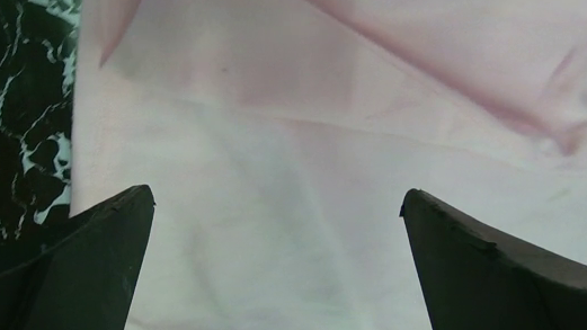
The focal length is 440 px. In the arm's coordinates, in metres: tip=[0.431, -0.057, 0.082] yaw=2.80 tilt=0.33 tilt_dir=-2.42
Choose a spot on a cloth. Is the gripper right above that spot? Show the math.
Cloth: at (317, 41)
Going straight down, the gripper lands at: (256, 101)
Gap right in the picture ≈ 0.027 m
Gap up in the picture ≈ 0.029 m
Picture right, in the arm's axes = (cos(yaw), sin(yaw)) = (cos(2.80), sin(2.80)) = (-0.942, 0.335)
Picture up, in the arm's axes = (-sin(yaw), cos(yaw)) = (-0.335, -0.942)
Move = gap right × picture right + gap up × picture up = 0.027 × (-0.942, 0.335) + 0.029 × (-0.335, -0.942) = (-0.035, -0.018) m
Goal = tip + move = (0.431, -0.057) + (-0.035, -0.018) = (0.396, -0.075) m
Distance to move = √((-0.035)² + (-0.018)²) = 0.039 m
Lined up (within 0.02 m)? 0.039 ≥ 0.02, so no
